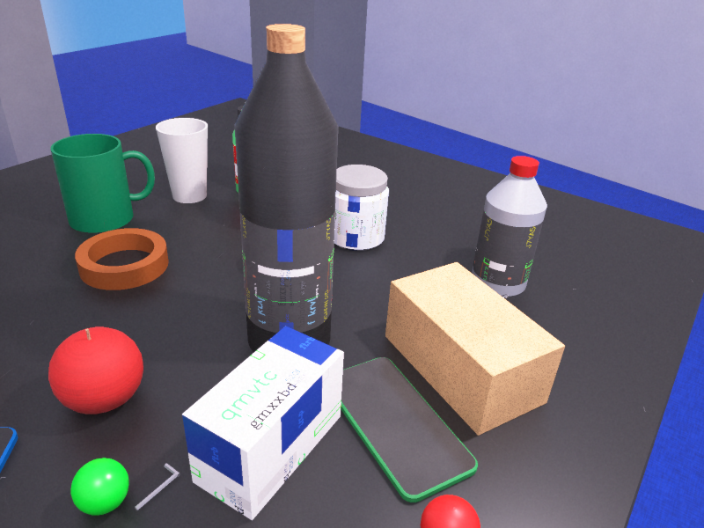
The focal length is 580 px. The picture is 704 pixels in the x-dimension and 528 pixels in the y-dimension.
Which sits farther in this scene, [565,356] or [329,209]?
[565,356]

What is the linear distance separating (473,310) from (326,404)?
0.168 m

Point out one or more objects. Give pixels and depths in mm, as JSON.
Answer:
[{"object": "hex key", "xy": [160, 487], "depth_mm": 453}, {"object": "bottle", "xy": [510, 229], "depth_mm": 653}, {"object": "ball", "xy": [99, 487], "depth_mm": 415}]

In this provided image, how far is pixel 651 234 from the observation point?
854 mm

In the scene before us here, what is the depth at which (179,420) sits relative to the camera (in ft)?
1.689

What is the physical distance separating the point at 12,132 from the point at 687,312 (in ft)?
6.853

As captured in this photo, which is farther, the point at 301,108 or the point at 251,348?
the point at 251,348

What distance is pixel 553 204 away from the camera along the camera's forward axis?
92.3 cm

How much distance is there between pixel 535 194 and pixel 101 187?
0.541m

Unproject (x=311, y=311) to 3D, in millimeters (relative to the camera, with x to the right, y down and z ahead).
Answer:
(-39, 45, 555)

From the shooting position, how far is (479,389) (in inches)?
19.60

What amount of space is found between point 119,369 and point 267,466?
159mm

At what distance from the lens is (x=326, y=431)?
50.8cm

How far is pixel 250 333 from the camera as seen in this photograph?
587 mm

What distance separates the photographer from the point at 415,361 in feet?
1.906

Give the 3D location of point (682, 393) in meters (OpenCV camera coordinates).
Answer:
(1.031, 0.405, 1.805)

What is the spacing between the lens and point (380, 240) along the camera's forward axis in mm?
778

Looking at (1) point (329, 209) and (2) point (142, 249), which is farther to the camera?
(2) point (142, 249)
